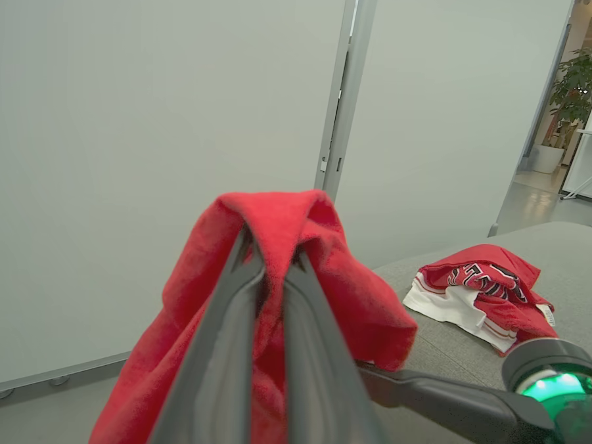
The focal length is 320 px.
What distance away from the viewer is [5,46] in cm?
38.7

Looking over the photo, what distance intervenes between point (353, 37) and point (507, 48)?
2.018 ft

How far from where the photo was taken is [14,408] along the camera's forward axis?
1.819 ft

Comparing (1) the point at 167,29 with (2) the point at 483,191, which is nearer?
(1) the point at 167,29

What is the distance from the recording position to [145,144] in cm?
54.6

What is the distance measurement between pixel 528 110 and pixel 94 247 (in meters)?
1.458

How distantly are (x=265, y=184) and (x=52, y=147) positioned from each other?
408 millimetres

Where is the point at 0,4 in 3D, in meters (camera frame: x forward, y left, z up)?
(0.367, 0.388, 0.292)

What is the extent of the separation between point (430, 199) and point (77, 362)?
1087 mm

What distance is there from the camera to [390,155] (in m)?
0.914

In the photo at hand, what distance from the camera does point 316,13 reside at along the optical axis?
63.6cm

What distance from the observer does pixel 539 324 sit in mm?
428

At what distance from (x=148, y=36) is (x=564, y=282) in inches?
33.77

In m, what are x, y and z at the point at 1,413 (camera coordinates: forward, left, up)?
(0.537, 0.583, -0.383)

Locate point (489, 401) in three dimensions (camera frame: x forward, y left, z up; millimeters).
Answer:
(123, -72, -67)

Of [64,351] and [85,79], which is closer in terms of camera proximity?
[85,79]

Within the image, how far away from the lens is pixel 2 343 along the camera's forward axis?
0.517m

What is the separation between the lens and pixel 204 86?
0.568 meters

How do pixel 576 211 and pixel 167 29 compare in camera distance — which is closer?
pixel 167 29

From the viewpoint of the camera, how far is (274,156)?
2.331 ft

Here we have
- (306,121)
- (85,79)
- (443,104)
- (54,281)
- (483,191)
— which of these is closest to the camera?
(85,79)

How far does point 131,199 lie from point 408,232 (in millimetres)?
863

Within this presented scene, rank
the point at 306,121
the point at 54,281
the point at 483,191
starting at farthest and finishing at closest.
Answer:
the point at 483,191 > the point at 306,121 > the point at 54,281
